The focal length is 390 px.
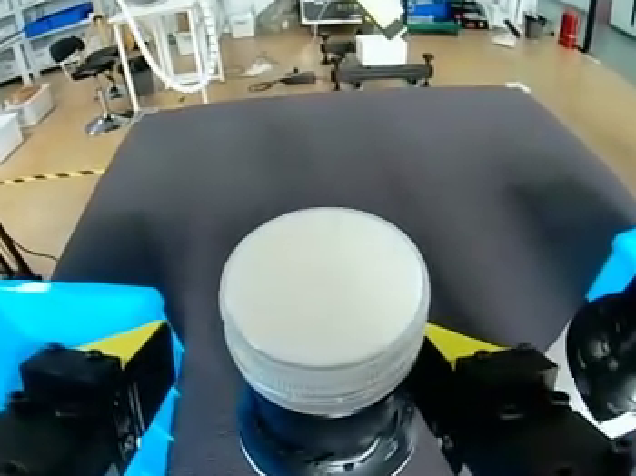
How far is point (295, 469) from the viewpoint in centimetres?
9.1

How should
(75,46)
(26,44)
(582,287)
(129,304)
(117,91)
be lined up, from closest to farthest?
(129,304), (582,287), (75,46), (117,91), (26,44)

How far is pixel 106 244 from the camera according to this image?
35.5 centimetres

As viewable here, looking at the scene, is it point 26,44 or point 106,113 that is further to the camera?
point 26,44

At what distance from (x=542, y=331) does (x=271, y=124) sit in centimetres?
41.8

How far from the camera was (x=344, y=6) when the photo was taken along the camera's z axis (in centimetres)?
301.8

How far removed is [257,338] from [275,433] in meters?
0.04

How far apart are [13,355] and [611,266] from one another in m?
0.50

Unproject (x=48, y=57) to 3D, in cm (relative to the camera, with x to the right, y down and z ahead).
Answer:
(-295.6, -188.3, 308.1)

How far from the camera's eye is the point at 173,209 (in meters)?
0.39

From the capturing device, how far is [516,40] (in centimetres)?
318.2

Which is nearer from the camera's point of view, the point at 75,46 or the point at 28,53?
the point at 75,46

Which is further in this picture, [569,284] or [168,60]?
[168,60]

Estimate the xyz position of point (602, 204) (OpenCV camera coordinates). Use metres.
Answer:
(0.341, -0.029, 0.368)

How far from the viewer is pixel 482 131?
0.49 m

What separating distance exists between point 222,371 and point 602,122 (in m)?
2.77

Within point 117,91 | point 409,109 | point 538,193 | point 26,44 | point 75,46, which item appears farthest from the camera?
point 26,44

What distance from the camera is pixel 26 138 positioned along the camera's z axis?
84.78 inches

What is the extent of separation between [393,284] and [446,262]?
274mm

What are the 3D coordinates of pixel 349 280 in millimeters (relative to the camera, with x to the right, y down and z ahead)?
(6, 8, 75)

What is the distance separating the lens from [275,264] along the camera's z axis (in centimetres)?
7.9

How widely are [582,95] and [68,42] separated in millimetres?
3703

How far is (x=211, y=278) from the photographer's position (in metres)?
0.32
